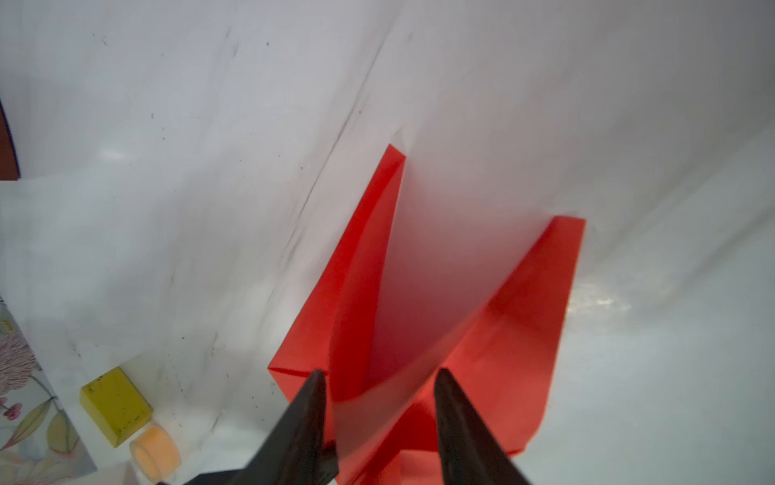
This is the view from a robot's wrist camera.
<question>how much sideways and how much vertical for the gripper to target the paper at (x=512, y=327)
A rough figure will do. Answer in a sentence.</question>
<answer>The planar move that aligns the end effector with the paper at (x=512, y=327) is 5 centimetres right and 1 centimetre up.</answer>
<question>The small yellow block at (x=115, y=405) is on the left or the right of the end effector? Answer in a sentence.</question>
<answer>To bring the tool in line with the small yellow block at (x=115, y=405), nudge it left.</answer>
<question>Give the lateral move that would center the gripper on the orange cylinder at (x=154, y=451). A rough figure will do. Answer in a sentence.</question>
<answer>Lining my fingers up with the orange cylinder at (x=154, y=451) takes a sideways move of 22 centimetres left.</answer>
<question>How deep is the orange cylinder at (x=154, y=451) relative to the fingertips, in the gripper's pointing direction? A rough figure will do. Answer in a sentence.</question>
<answer>Along the gripper's pointing direction, the orange cylinder at (x=154, y=451) lies ahead of the fingertips by 9 centimetres.</answer>
